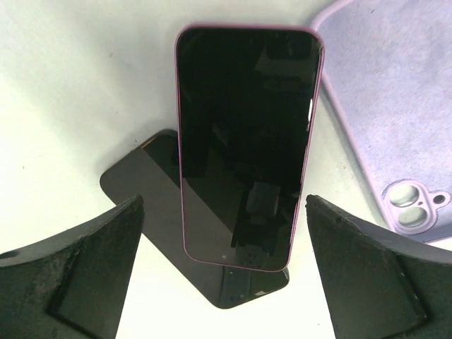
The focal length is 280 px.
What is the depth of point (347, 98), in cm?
14.5
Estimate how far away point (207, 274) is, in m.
0.209
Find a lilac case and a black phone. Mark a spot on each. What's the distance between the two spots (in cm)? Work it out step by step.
Lilac case: at (386, 79), depth: about 13.9 cm
Black phone: at (248, 79), depth: about 13.1 cm
Difference in the image plane: about 7.1 cm
Depth difference = 13.9 - 13.1 = 0.8 cm
Straight-line distance = sqrt(difference in the image plane^2 + depth difference^2) = sqrt(7.1^2 + 0.8^2) = 7.1 cm
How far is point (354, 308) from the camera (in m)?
0.095
